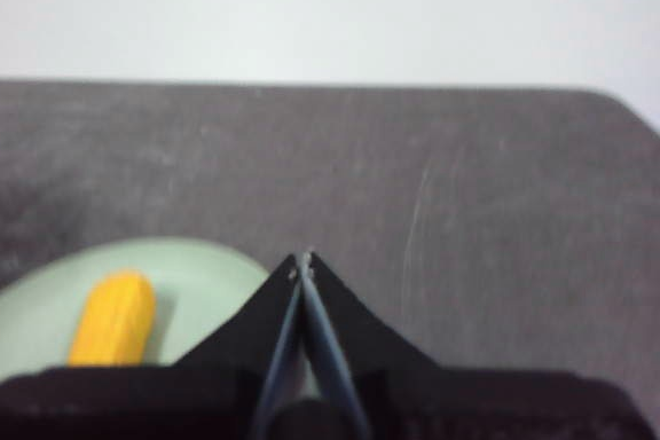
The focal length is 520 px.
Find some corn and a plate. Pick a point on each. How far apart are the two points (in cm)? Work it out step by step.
Corn: pixel (114, 329), depth ≈ 29.5 cm
Plate: pixel (20, 334), depth ≈ 33.4 cm
Offset in the image plane ≈ 7.6 cm
Depth offset = 33.4 - 29.5 = 3.9 cm
Straight-line distance = √(offset in the image plane² + depth offset²) = √(7.6² + 3.9²) = 8.5 cm
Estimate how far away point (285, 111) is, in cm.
69.9
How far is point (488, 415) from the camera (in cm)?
5.3
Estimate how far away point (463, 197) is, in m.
0.488
